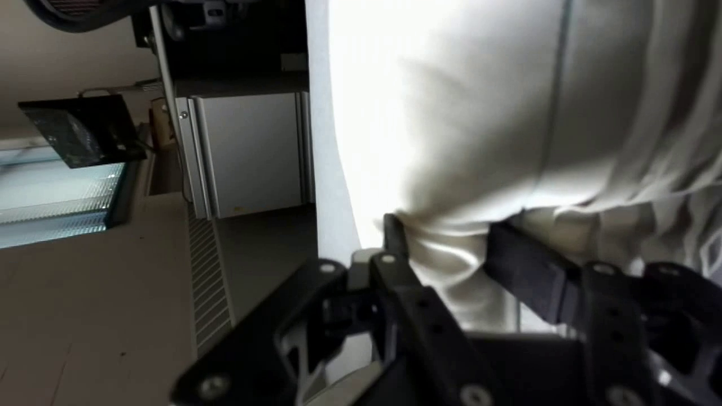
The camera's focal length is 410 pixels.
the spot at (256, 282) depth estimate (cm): 120.4
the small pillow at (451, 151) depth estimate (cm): 13.8
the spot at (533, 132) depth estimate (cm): 12.8
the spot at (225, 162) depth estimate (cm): 118.5
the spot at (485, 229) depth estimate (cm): 14.6
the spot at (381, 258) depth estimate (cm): 12.6
